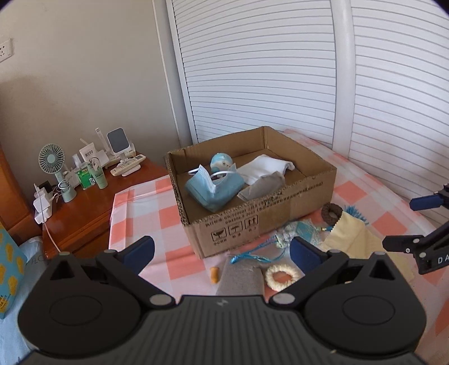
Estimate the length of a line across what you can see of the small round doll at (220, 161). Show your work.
Real size: about 4.5 cm
Endpoints: (209, 164), (232, 159)
Apparent size = sqrt((232 - 209)^2 + (164 - 159)^2) = 24 px
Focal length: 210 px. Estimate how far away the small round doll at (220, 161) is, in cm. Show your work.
Depth = focal length * real size / apparent size = 210 * 4.5 / 24 = 39.4 cm
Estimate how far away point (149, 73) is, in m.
0.822
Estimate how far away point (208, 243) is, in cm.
27.5
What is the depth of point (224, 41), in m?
0.613
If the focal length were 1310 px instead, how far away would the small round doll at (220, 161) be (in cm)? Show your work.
Depth = focal length * real size / apparent size = 1310 * 4.5 / 24 = 245.6 cm
